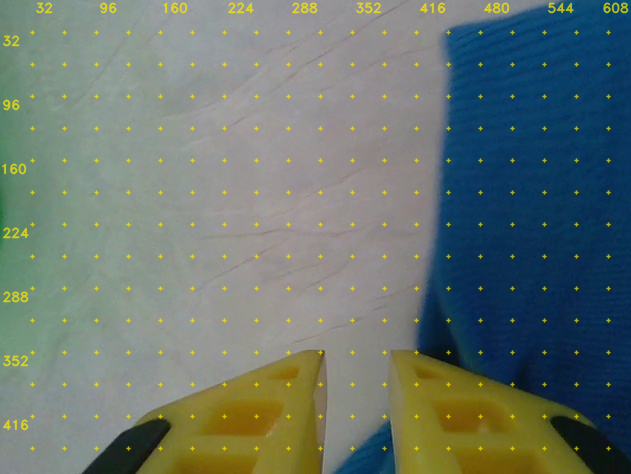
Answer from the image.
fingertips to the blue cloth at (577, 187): 6 centimeters
